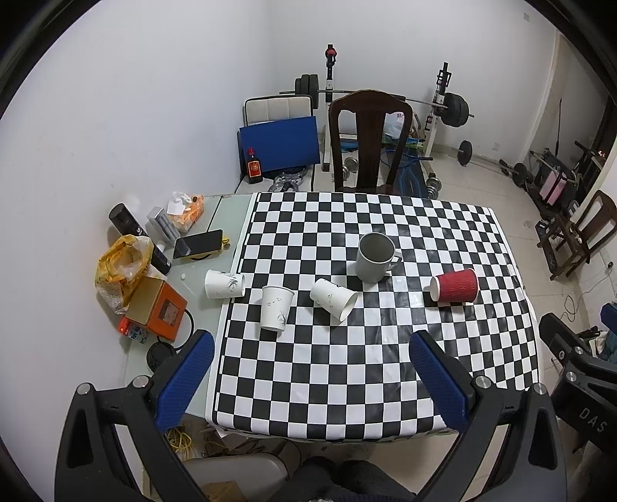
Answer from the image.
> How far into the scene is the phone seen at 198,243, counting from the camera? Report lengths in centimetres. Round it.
65 centimetres
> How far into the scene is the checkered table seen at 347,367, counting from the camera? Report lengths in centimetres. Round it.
47 centimetres
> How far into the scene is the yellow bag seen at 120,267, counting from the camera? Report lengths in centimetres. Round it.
41 centimetres
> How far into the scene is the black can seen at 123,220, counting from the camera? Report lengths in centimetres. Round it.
42 centimetres
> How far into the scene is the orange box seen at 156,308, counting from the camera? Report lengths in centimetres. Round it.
44 centimetres
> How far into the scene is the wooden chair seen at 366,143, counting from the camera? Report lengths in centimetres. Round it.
106 centimetres
